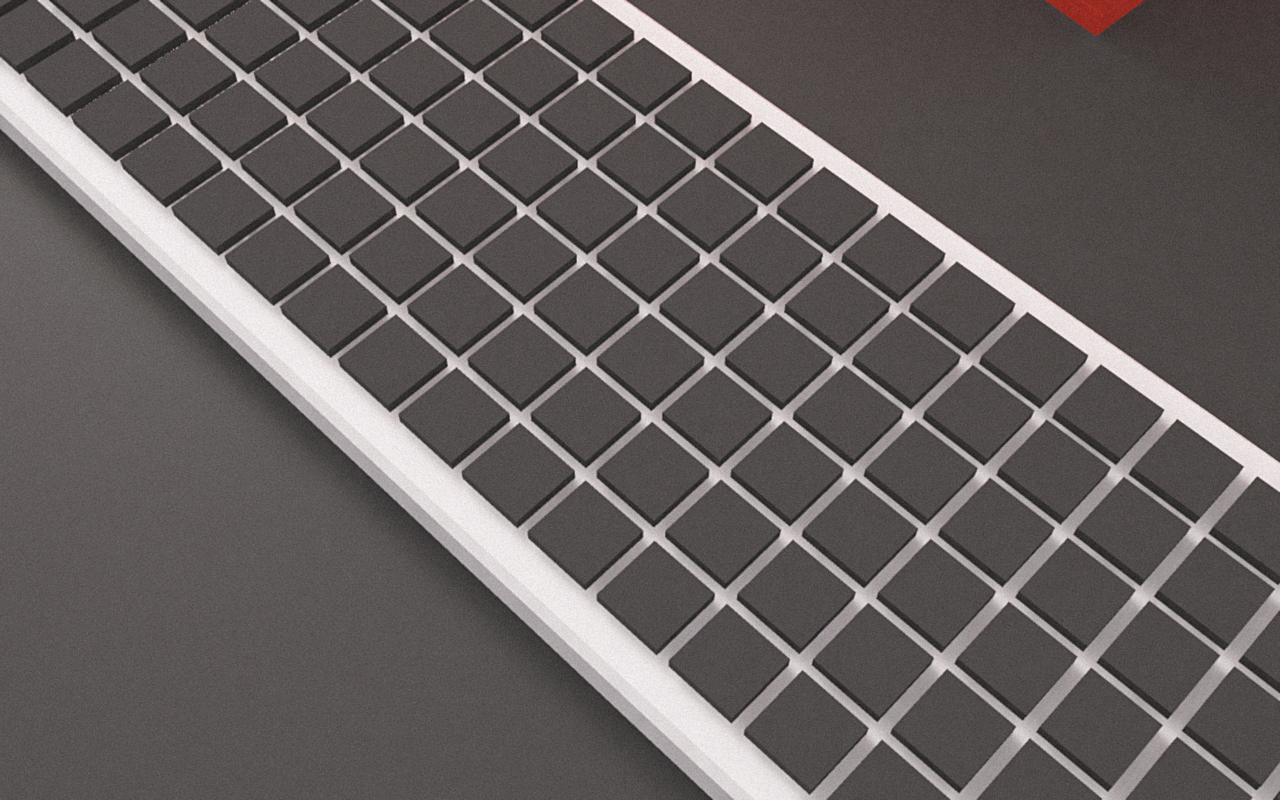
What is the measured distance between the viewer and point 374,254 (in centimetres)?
33.3

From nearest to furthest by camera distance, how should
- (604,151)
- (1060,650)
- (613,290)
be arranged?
1. (1060,650)
2. (613,290)
3. (604,151)

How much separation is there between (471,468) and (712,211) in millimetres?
82

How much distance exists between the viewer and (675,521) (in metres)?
0.30

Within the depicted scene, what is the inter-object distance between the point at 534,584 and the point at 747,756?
0.05 meters

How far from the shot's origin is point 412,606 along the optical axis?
308 millimetres

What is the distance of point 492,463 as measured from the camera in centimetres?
30.6

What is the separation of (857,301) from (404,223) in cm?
10.0

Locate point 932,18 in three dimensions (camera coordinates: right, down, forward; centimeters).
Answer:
(7.6, -9.9, 39.7)

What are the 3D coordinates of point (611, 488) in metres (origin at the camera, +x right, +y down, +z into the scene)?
(-0.006, 0.018, 0.306)

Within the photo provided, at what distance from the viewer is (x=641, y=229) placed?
0.34m

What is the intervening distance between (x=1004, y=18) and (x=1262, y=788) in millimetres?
208

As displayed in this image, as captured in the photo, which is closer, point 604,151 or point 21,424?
point 21,424

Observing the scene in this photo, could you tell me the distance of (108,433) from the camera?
1.077ft

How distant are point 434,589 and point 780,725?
3.03 inches

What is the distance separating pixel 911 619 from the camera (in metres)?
0.29

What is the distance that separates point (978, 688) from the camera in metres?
0.29

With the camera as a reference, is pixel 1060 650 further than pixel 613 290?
No

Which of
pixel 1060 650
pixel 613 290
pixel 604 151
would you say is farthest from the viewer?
pixel 604 151

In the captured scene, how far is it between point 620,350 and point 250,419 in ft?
0.27

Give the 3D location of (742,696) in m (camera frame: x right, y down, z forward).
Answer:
(0.019, 0.054, 0.281)

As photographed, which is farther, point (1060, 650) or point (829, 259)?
point (829, 259)

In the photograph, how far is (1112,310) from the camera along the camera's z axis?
349mm
